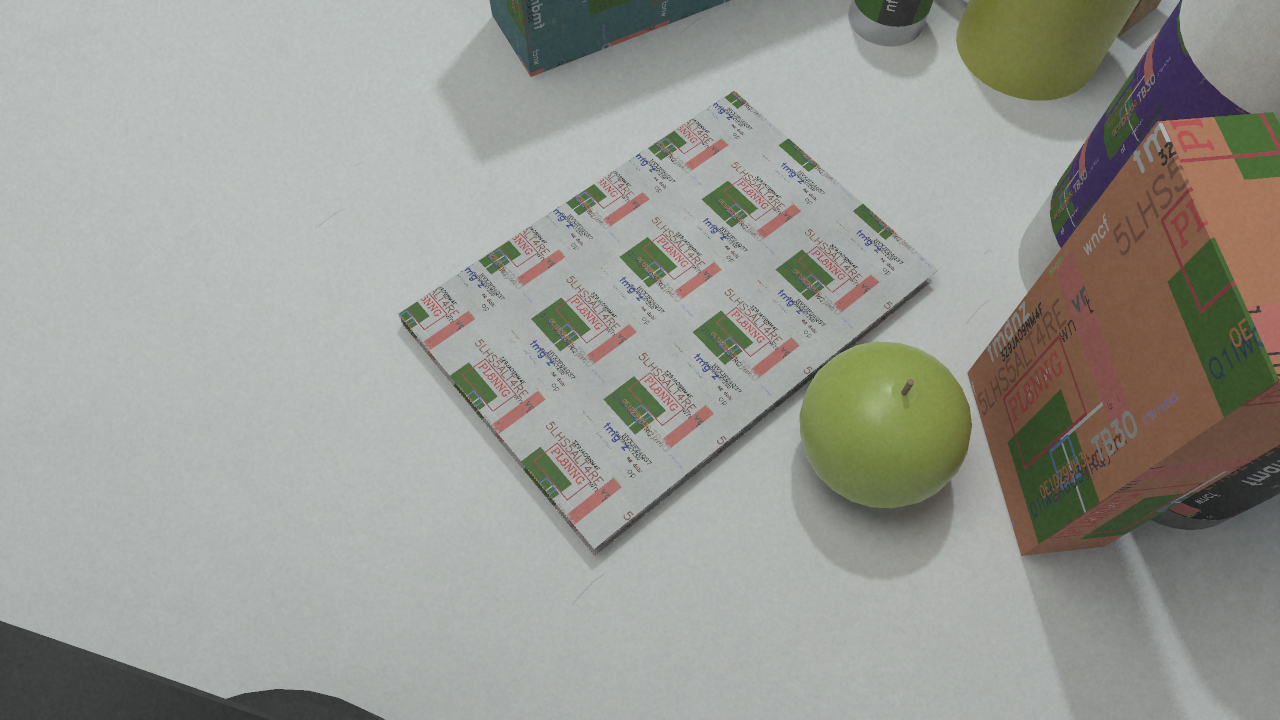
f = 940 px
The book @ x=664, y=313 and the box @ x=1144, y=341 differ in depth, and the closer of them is the box.
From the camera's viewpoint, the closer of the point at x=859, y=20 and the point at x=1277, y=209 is the point at x=1277, y=209.
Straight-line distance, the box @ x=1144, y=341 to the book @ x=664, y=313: 8.2 inches.
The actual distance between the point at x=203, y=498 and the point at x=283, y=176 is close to 6.9 inches.
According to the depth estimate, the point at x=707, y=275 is 18.0 inches from the camera.
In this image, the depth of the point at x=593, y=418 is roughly 16.7 inches.
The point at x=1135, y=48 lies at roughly 21.4 inches from the camera.
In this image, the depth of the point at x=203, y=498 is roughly 16.4 inches.
